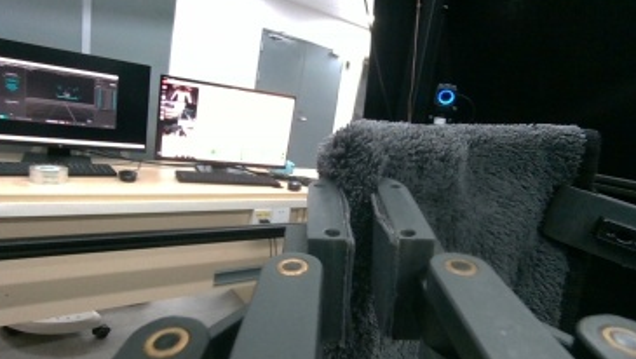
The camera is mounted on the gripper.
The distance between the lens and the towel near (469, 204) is 14.8 centimetres.
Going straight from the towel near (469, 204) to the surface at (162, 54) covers 185.2 centimetres.
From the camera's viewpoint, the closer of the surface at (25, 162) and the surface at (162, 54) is the surface at (25, 162).
